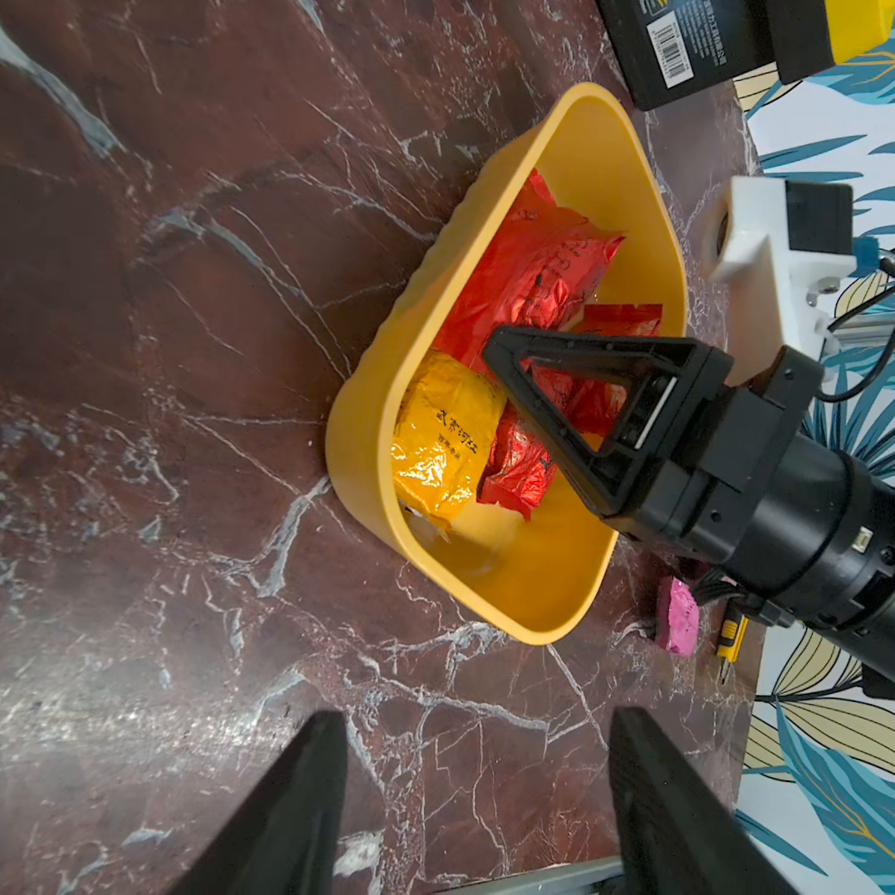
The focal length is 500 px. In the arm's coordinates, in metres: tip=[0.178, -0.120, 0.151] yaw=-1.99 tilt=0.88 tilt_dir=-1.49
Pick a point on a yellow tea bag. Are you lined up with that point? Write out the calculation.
Yellow tea bag: pixel (450, 410)
Going straight down, the gripper lands at: (206, 561)
Offset right in the picture ≈ 0.086 m
Offset up in the picture ≈ 0.053 m
Picture right, in the arm's axes = (cos(yaw), sin(yaw)) = (cos(-1.99), sin(-1.99)) = (-0.407, -0.913)
Picture up, in the arm's axes = (-sin(yaw), cos(yaw)) = (0.913, -0.407)
Move = offset right × picture right + offset up × picture up = 0.086 × (-0.407, -0.913) + 0.053 × (0.913, -0.407) = (0.013, -0.100) m
Goal = tip + move = (0.178, -0.120) + (0.013, -0.100) = (0.191, -0.220) m
Distance to move = √(0.013² + (-0.100)²) = 0.101 m
Lined up (within 0.02 m)? 0.101 ≥ 0.02, so no
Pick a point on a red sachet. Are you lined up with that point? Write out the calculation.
Red sachet: pixel (545, 260)
Going straight down, the gripper lands at: (206, 561)
Offset right in the picture ≈ 0.141 m
Offset up in the picture ≈ 0.120 m
Picture right, in the arm's axes = (cos(yaw), sin(yaw)) = (cos(-1.99), sin(-1.99)) = (-0.407, -0.913)
Picture up, in the arm's axes = (-sin(yaw), cos(yaw)) = (0.913, -0.407)
Move = offset right × picture right + offset up × picture up = 0.141 × (-0.407, -0.913) + 0.120 × (0.913, -0.407) = (0.052, -0.178) m
Goal = tip + move = (0.178, -0.120) + (0.052, -0.178) = (0.230, -0.298) m
Distance to move = √(0.052² + (-0.178)²) = 0.185 m
Lined up (within 0.02 m)? 0.185 ≥ 0.02, so no
